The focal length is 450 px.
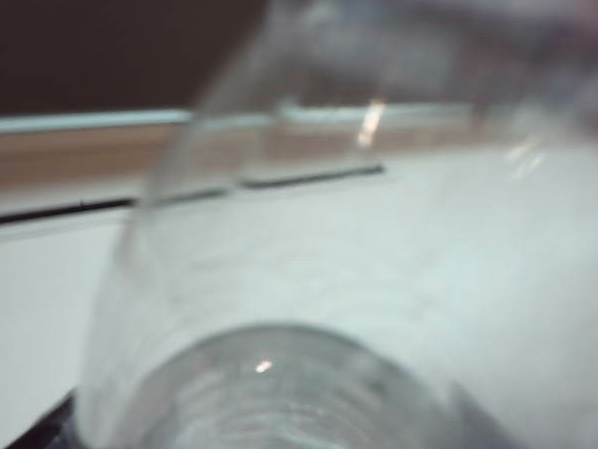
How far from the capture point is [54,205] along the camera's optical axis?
337 millimetres

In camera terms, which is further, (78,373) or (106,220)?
(106,220)

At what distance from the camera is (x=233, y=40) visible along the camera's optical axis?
453 mm

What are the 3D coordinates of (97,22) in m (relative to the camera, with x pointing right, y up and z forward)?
(-0.168, 0.169, 0.385)

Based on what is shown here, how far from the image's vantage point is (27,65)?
1.255 ft

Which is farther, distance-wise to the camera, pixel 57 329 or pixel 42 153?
pixel 42 153

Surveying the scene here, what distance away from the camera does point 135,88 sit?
1.438 feet

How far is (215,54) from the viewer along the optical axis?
0.453 meters

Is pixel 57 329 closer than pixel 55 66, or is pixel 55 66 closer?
pixel 57 329

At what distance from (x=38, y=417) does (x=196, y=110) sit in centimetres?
34.9

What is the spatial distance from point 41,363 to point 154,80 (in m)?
0.296

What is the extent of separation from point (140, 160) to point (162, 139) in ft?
0.152

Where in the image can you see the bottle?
[310, 311]

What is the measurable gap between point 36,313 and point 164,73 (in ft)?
0.884

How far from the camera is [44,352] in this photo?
0.238 meters

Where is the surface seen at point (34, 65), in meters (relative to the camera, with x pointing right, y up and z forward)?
(-0.221, 0.133, 0.385)

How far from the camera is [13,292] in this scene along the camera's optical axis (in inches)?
10.52

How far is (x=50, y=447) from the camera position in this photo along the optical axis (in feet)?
0.270
